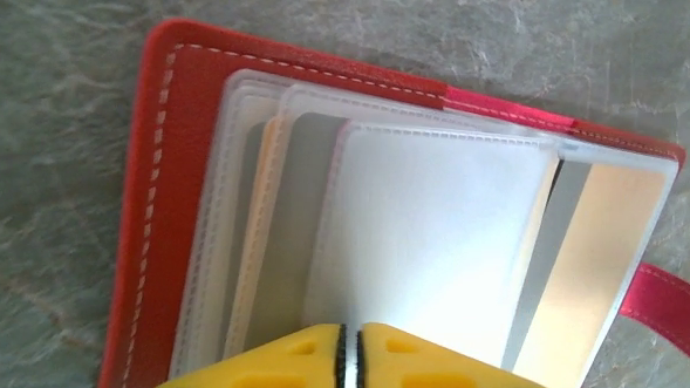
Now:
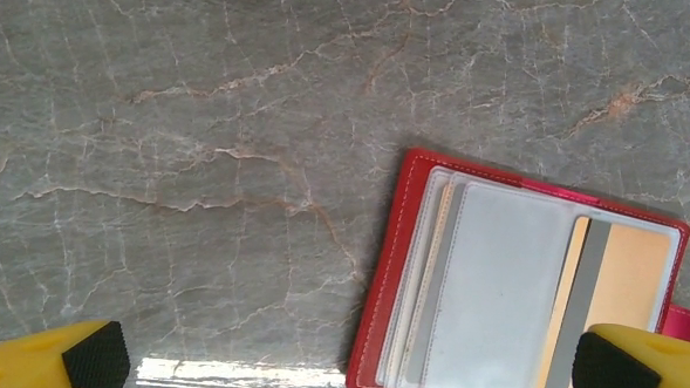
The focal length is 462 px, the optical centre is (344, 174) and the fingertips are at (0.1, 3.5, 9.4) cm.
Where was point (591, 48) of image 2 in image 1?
out of view
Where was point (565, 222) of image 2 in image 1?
[535, 172]
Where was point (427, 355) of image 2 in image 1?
out of view
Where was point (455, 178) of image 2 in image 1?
[292, 100]
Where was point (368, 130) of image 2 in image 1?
out of view
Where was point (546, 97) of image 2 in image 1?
out of view
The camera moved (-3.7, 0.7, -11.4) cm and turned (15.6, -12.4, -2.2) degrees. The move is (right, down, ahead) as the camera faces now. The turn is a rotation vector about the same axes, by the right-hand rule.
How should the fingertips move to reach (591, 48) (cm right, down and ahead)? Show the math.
Match in image 1: out of view, so can't triangulate
Depth ≈ 20.9 cm
Right of the camera ≈ 11.3 cm
Down from the camera ≈ -5.8 cm
From the fingertips = (right, down, depth) - fingertips = (11.3, -5.8, 20.9) - (0.1, 3.5, 9.4) = (11.2, -9.3, 11.5) cm
Between the fingers? no
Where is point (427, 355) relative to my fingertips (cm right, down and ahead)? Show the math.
Match in image 1: out of view, so can't triangulate
Depth ≈ 19.4 cm
Right of the camera = (x - centre x) · depth / focal length = (427 - 344) · 19.4 / 462 = 3.5 cm
Down from the camera = (y - centre y) · depth / focal length = (355 - 174) · 19.4 / 462 = 7.6 cm
From the fingertips = (right, down, depth) - fingertips = (3.5, 7.6, 19.4) - (0.1, 3.5, 9.4) = (3.4, 4.1, 10.0) cm
Between the fingers? no
